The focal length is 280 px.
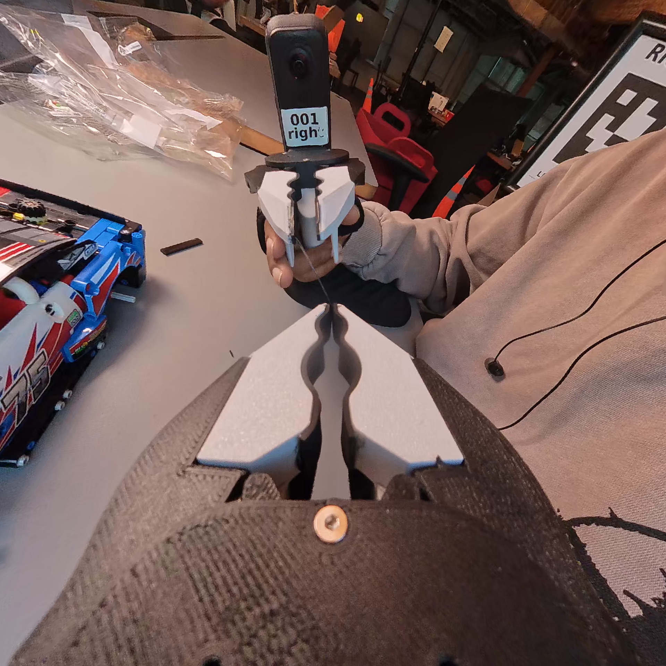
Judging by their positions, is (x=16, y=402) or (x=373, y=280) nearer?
(x=16, y=402)

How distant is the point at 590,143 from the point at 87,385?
2.849ft

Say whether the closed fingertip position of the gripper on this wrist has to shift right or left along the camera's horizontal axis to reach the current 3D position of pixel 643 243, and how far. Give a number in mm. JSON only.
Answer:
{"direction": "right", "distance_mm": 236}

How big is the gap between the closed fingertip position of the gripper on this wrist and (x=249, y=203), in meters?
0.35

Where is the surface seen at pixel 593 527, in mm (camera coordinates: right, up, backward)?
(157, -117, -168)

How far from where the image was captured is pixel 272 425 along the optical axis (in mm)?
73

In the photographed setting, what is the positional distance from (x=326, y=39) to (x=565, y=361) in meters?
0.29

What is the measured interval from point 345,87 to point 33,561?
5.53 m

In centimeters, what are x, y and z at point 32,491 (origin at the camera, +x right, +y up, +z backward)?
(-15.7, -8.3, -14.6)

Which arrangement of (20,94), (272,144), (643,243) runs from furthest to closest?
(272,144) > (20,94) > (643,243)

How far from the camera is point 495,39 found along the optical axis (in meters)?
4.53

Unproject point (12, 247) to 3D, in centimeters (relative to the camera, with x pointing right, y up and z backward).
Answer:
(-17.7, 4.7, -15.5)

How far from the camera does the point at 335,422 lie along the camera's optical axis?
0.801 ft

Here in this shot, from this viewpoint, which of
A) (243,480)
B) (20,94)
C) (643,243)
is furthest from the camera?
(20,94)

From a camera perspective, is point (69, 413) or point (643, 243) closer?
point (69, 413)

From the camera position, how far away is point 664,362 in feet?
0.56

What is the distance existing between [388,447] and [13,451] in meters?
0.20

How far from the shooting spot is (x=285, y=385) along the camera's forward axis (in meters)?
0.09

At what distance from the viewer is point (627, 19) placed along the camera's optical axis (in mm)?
3637

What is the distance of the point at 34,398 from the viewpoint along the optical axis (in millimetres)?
161

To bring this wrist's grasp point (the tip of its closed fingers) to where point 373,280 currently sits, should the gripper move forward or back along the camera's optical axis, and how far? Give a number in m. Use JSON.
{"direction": "forward", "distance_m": 0.234}

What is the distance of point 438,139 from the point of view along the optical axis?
1208 mm

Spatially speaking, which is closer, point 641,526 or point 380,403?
point 380,403

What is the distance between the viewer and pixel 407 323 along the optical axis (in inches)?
15.29

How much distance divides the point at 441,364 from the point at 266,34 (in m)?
0.32

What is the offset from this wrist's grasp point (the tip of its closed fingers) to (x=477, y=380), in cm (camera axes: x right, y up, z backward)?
(14.4, -6.1, -12.4)

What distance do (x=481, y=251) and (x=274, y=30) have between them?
0.30 metres
